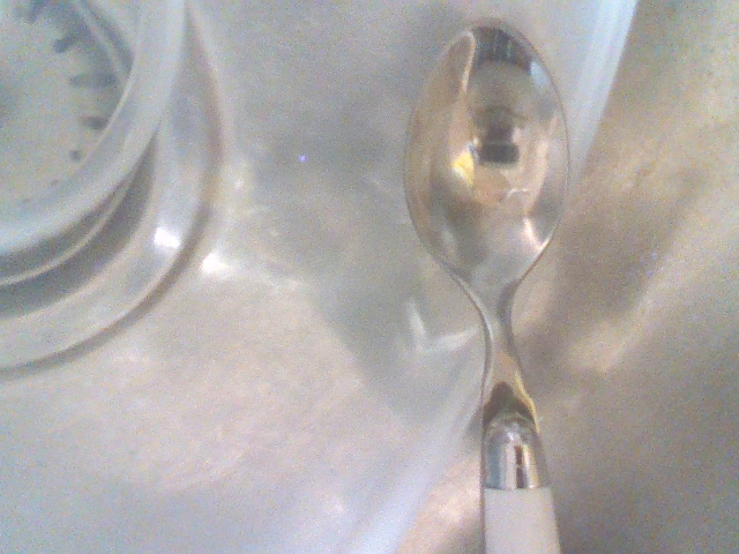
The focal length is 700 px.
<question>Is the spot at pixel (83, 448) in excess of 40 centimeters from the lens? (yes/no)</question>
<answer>no</answer>
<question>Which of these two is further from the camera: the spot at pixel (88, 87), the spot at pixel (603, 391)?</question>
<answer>the spot at pixel (603, 391)</answer>
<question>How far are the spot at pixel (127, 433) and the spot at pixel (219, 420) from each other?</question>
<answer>2.6 centimeters</answer>
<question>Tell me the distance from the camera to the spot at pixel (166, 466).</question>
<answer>20.6 centimeters</answer>
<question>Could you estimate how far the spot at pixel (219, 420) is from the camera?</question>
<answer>20.8 centimeters</answer>
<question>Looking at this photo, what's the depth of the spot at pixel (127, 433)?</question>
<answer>20.3 centimeters</answer>
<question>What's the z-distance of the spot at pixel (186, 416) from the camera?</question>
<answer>20.7 centimeters</answer>
